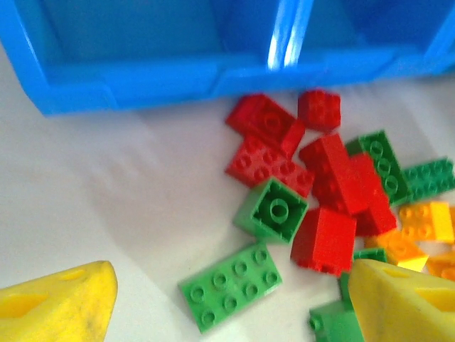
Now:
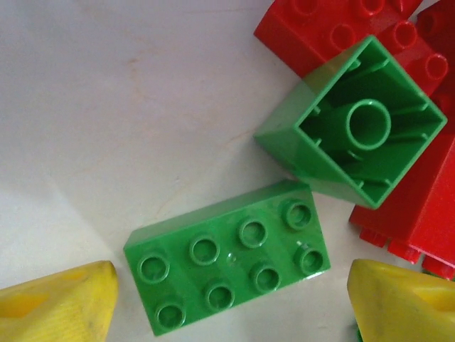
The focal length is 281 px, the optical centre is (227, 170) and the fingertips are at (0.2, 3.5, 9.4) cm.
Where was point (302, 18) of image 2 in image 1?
[245, 166]
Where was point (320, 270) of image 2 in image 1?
[276, 282]
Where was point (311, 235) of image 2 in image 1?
[269, 265]
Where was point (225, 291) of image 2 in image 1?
[233, 301]
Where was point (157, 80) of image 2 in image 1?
[180, 202]
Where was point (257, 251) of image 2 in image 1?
[245, 277]
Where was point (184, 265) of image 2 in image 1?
[212, 290]
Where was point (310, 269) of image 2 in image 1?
[271, 282]
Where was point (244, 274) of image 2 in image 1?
[240, 291]
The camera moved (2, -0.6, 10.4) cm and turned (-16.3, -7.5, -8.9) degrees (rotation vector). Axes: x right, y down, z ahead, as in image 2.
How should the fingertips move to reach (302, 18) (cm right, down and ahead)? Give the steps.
Same point in image 1: (245, 166)
Lens distortion: small
Corrected for the turn = (245, 166) rotated by (16.3, 7.5, 8.9) degrees = (291, 89)
Disparity in y = 89 - 18 = 71 px
Pixels from centre = 89 - 170 = -81 px
Depth = (focal length × move down - pixels from centre × move ahead) / disparity = (281 × (-0.6) - (-81) × 10.4) / 71 = (-168.6 - (-842.4)) / 71 = 673.8 / 71 = 9.5 cm
Right of the camera = (x - centre x) × depth / focal length = (302 - 227) × 9.5 / 281 = 2.5 cm
Down from the camera = (y - centre y) × depth / focal length = (18 - 170) × 9.5 / 281 = -5.1 cm
Offset = (right, down, depth) - fingertips = (2.5, -5.1, 9.5) - (0.2, 3.5, 9.4) = (2.3, -8.6, 0.1) cm
Between the fingers? no
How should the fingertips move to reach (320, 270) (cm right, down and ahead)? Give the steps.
Same point in image 1: (276, 282)
Lens distortion: small
Corrected for the turn = (276, 282) rotated by (16.3, 7.5, 8.9) degrees = (299, 207)
Disparity in y = 207 - 270 = -63 px
Pixels from centre = 207 - 170 = 37 px
Depth = (focal length × move down - pixels from centre × move ahead) / disparity = (281 × (-0.6) - 37 × 10.4) / (-63) = (-168.6 - 384.8) / (-63) = -553.4 / (-63) = 8.8 cm
Right of the camera = (x - centre x) × depth / focal length = (320 - 227) × 8.8 / 281 = 2.9 cm
Down from the camera = (y - centre y) × depth / focal length = (270 - 170) × 8.8 / 281 = 3.1 cm
Offset = (right, down, depth) - fingertips = (2.9, 3.1, 8.8) - (0.2, 3.5, 9.4) = (2.7, -0.4, -0.6) cm
Between the fingers? maybe
